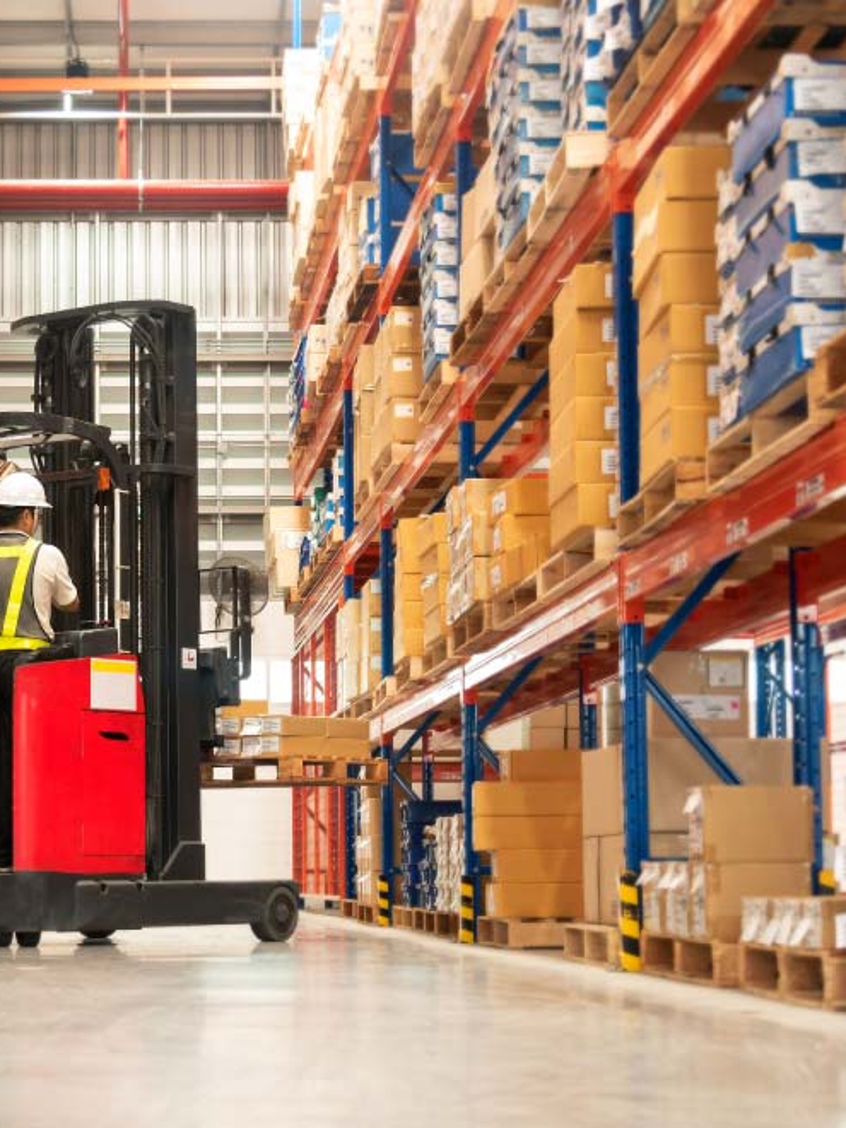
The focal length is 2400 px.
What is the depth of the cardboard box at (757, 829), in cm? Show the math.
Edges: (685, 824), (815, 824)
Physical span ≈ 41.4 cm
Span in the image = 815 − 685 = 130 px
Depth = focal length × physical span / span in the image = 2400 × 41.4 / 130 = 764.3 cm
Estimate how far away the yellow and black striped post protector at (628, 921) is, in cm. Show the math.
Edges: (629, 870), (630, 972)
Physical span ≈ 37.6 cm
Span in the image = √((630 − 629)² + (972 − 870)²) = 102 px
Depth = focal length × physical span / span in the image = 2400 × 37.6 / 102 = 884.7 cm
